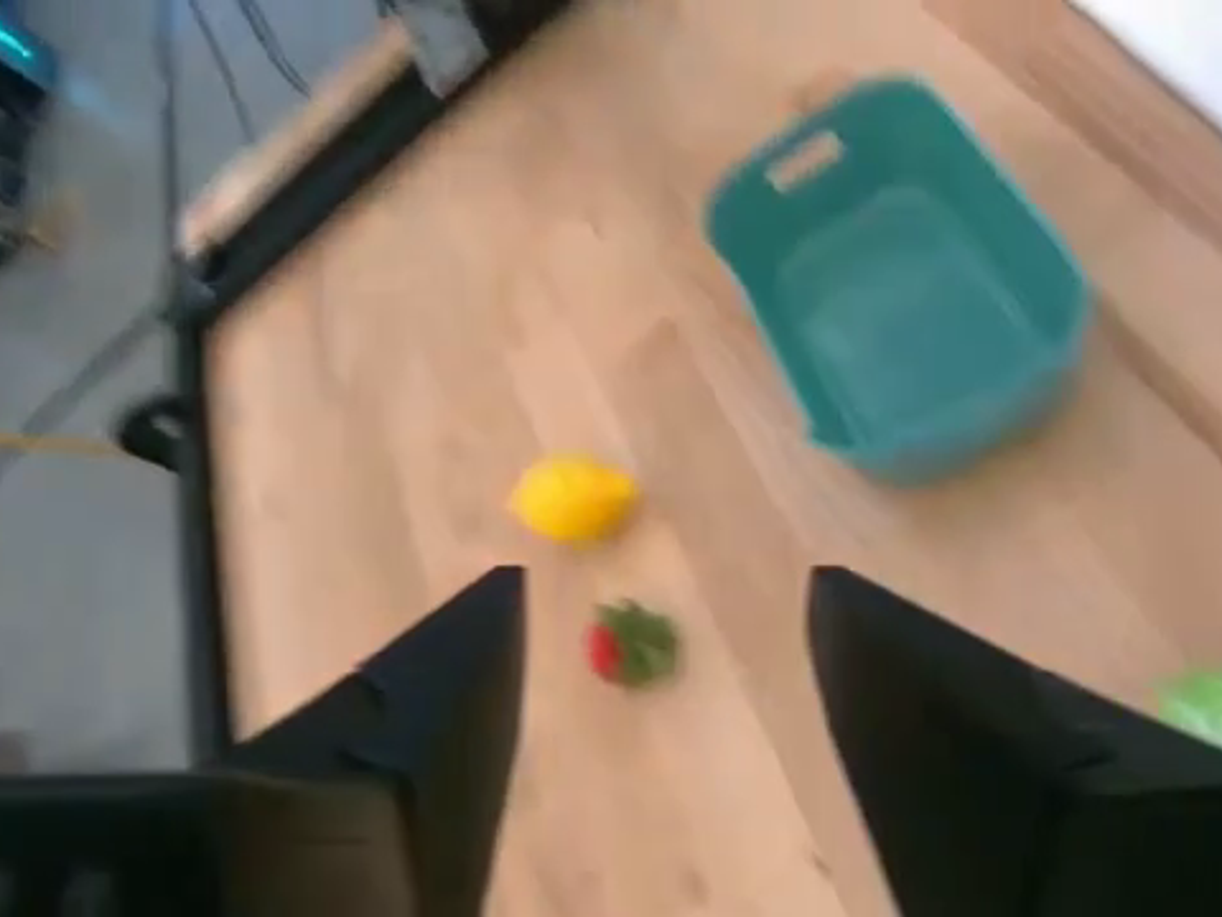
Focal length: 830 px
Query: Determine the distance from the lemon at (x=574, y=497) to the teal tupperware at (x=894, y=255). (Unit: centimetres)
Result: 17.8
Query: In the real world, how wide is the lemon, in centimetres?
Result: 5.1
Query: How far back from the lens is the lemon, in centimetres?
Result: 37.5
